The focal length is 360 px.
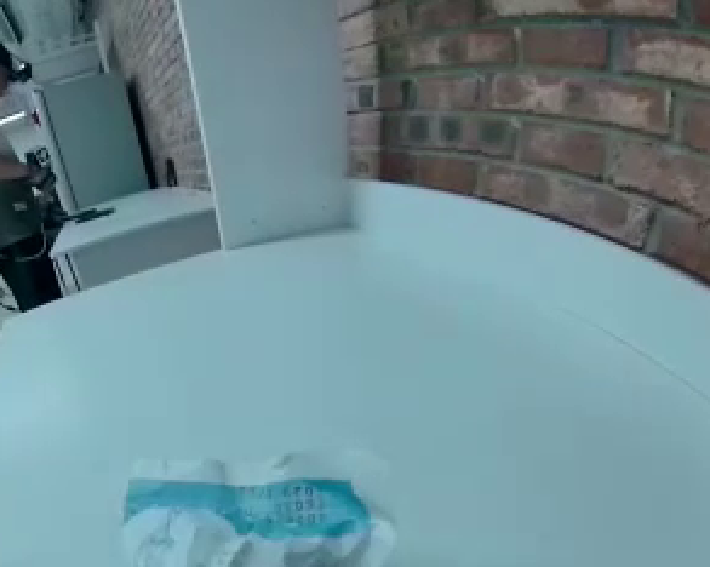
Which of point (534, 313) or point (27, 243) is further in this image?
point (27, 243)

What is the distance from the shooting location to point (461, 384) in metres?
0.262

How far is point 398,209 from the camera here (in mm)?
597

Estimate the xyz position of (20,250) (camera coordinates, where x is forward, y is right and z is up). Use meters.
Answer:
(1.141, -1.295, 0.254)

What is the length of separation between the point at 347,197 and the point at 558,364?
18.60 inches

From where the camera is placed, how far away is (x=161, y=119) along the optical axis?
1822mm

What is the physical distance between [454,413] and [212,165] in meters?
0.475

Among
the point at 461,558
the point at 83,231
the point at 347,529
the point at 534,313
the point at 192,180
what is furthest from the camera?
the point at 192,180

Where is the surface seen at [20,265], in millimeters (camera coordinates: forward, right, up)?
(1143, -1310, 195)

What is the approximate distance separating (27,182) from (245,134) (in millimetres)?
1238

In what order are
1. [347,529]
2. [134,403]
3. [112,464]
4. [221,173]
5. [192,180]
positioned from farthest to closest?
[192,180], [221,173], [134,403], [112,464], [347,529]

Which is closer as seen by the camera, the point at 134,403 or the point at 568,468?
the point at 568,468

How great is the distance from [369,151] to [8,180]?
4.359 feet

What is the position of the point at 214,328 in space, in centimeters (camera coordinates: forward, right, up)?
(33.1, -13.0, -3.7)

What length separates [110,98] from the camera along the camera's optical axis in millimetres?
2024

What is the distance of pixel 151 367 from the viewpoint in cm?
26.7

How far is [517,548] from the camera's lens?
0.463ft

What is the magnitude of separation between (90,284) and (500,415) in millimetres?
1100

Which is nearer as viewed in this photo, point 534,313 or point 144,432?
point 144,432

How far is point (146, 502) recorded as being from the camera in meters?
0.081

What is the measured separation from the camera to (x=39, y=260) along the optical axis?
120.8 cm

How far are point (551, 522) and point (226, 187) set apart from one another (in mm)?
554

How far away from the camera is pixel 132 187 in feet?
7.290
